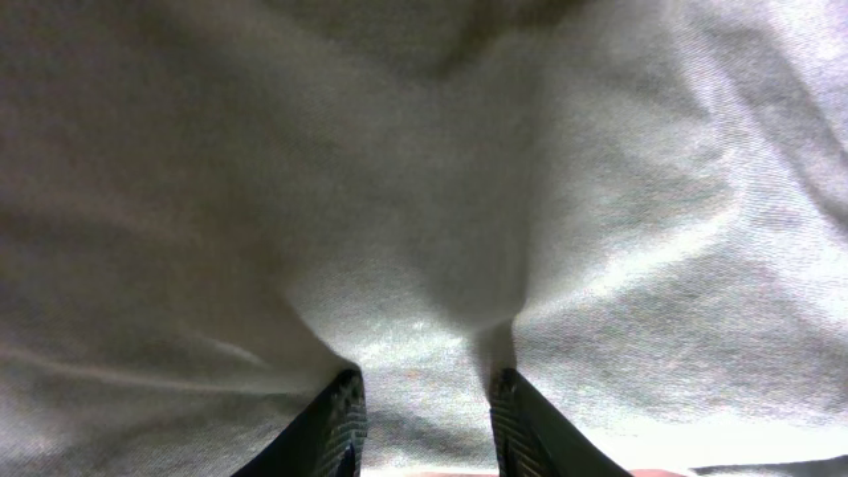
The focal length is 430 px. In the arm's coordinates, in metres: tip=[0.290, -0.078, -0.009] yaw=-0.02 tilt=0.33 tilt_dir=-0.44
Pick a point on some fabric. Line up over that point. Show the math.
Fabric: at (433, 191)
Where the gripper would land: (420, 382)
Offset right in the image ≈ 0.004 m
Offset up in the image ≈ 0.045 m
Image right, in the arm's axes = (cos(yaw), sin(yaw)) = (cos(-0.02), sin(-0.02)) = (1.000, -0.020)
Image up, in the arm's axes = (-sin(yaw), cos(yaw)) = (0.020, 1.000)
Move = offset right * image right + offset up * image up = 0.004 * (1.000, -0.020) + 0.045 * (0.020, 1.000) = (0.005, 0.045) m
Goal = tip + move = (0.290, -0.078) + (0.005, 0.045) = (0.295, -0.033) m
Distance to move = sqrt(0.005^2 + 0.045^2) = 0.045 m
Lined up before the move (within 0.02 m)? 0.045 >= 0.02, so no
